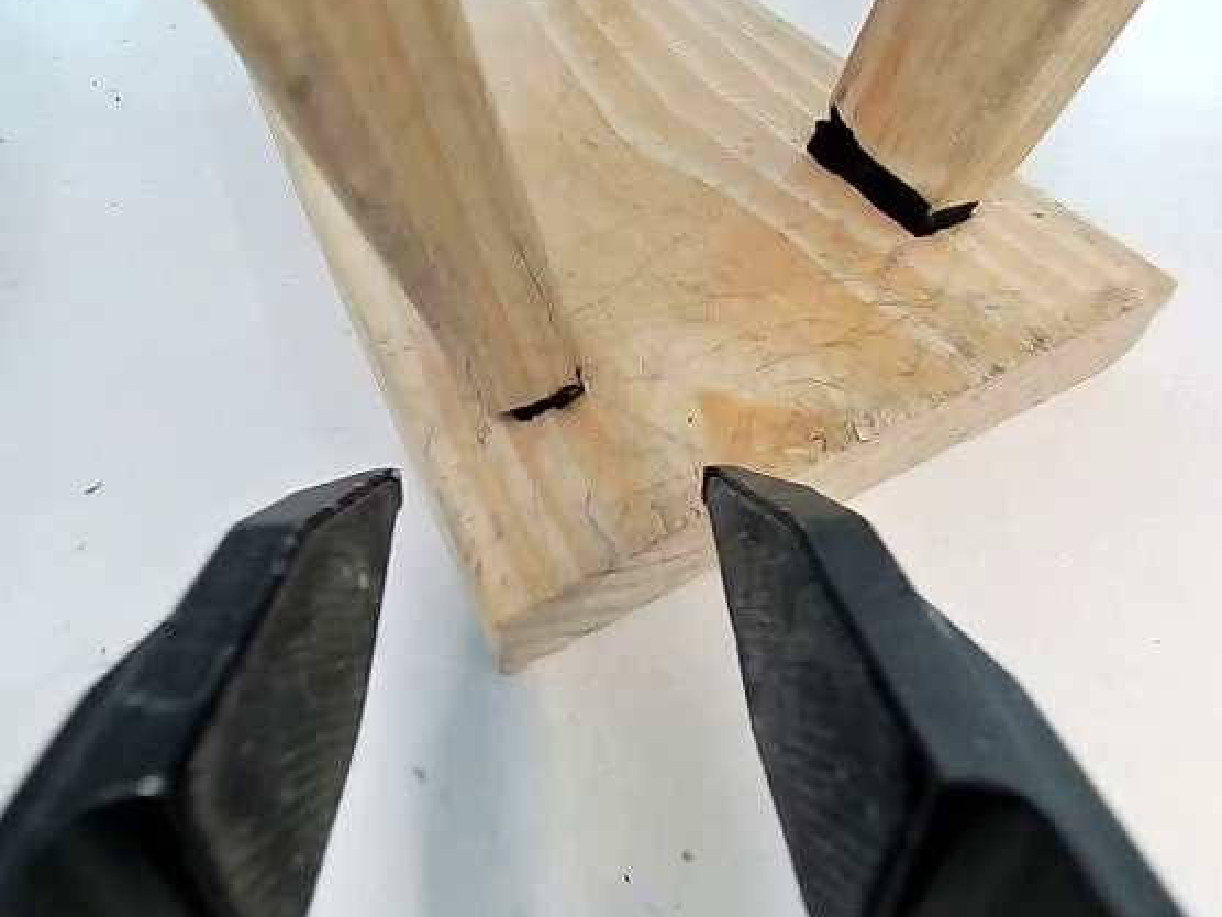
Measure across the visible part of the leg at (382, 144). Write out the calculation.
Real size ≈ 2.1 cm
Edges: (328, 180), (482, 78)
Apparent size = √((482 - 328)² + (180 - 78)²) = 185 px
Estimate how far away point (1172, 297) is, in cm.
14.8
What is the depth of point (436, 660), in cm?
12.3
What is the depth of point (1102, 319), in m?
0.131
